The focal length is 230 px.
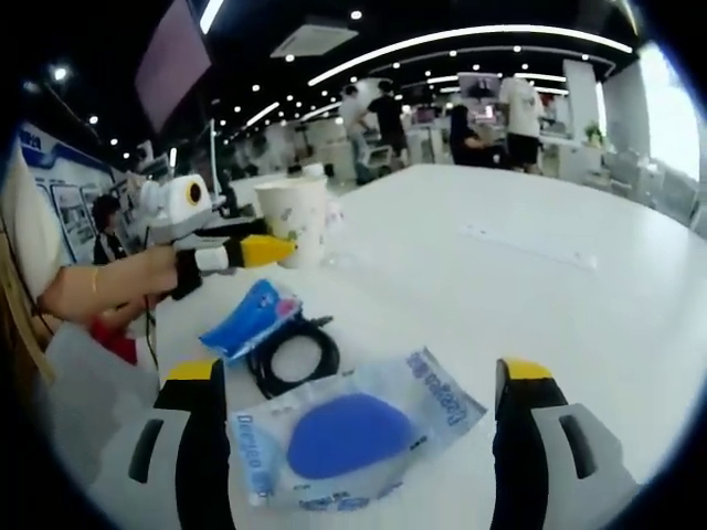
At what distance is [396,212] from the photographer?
0.568m

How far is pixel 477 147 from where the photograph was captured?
1910 mm

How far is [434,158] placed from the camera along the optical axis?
3281 millimetres

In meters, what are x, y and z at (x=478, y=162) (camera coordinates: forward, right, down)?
(1.947, 1.187, -0.965)

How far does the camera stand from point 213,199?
56.3 cm

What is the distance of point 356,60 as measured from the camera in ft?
10.829

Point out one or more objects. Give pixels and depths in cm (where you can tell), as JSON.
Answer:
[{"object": "small blue packet", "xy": [255, 321], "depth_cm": 27.9}, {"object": "black cable coil", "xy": [293, 358]}, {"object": "flat white strip", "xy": [531, 245], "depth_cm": 33.2}]

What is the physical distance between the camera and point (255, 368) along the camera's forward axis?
0.785 feet

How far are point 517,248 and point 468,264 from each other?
0.105 m

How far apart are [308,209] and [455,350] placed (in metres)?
0.202

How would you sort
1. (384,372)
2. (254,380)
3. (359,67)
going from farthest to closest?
(359,67), (254,380), (384,372)

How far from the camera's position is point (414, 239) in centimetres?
43.7

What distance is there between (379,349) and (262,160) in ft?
16.666

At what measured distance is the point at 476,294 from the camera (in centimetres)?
27.8

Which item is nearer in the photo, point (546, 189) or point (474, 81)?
point (546, 189)

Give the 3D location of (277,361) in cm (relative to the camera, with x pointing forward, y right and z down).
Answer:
(25.2, -9.7, 12.1)

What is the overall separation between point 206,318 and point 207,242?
0.241 meters

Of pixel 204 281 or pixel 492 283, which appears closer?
pixel 492 283
